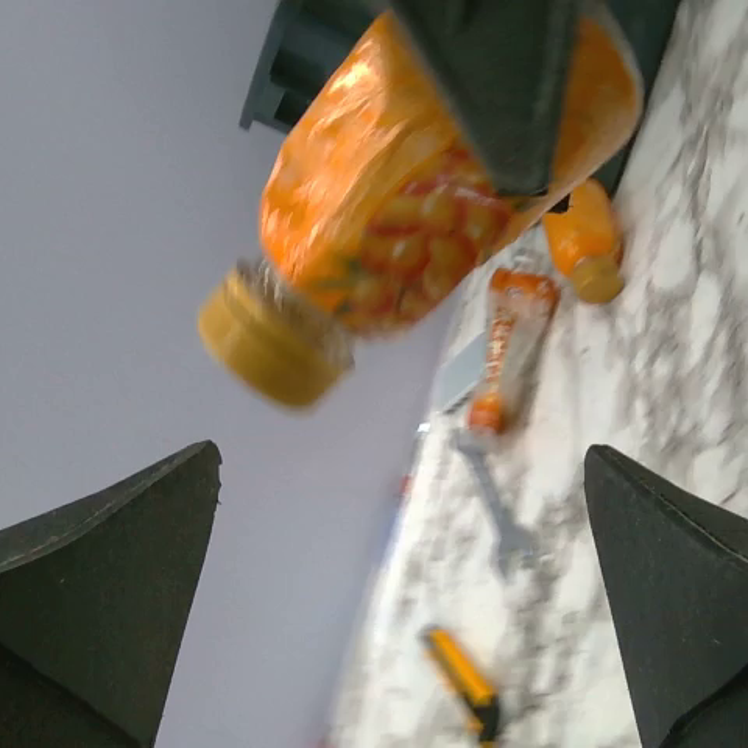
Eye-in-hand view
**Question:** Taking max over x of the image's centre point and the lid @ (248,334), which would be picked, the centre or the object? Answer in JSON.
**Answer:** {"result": "the centre"}

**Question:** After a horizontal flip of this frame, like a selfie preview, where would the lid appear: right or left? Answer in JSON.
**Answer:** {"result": "right"}

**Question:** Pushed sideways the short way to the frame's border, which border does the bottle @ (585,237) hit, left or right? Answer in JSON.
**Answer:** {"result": "right"}

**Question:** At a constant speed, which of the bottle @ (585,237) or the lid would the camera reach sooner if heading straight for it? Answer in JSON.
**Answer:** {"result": "the lid"}

